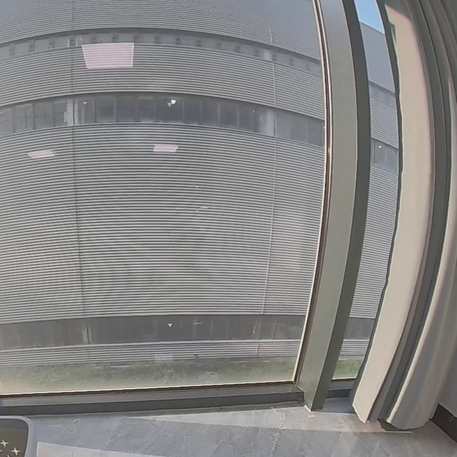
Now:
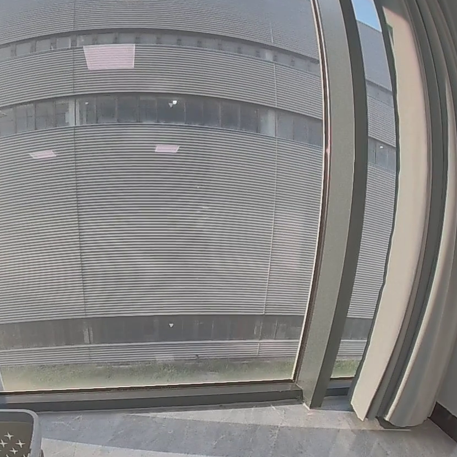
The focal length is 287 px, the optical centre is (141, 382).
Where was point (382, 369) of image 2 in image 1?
[384, 371]
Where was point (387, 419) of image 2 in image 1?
[389, 421]
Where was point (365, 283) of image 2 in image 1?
[367, 284]
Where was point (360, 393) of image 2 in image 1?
[362, 395]
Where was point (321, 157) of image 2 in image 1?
[322, 157]
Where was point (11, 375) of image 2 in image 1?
[9, 376]
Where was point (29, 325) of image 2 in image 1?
[26, 327]
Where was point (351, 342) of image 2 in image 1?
[352, 342]
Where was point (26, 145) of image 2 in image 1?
[23, 145]
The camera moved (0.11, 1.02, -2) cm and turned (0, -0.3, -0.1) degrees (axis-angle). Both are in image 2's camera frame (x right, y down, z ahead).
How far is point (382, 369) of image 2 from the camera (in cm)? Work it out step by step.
Match in image 1: (384, 371)
Lens distortion: too large to triangulate
Depth by eye ~ 88.5 cm
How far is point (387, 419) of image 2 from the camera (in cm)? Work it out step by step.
Match in image 1: (389, 421)
Lens distortion: too large to triangulate
Depth by eye ~ 94.7 cm
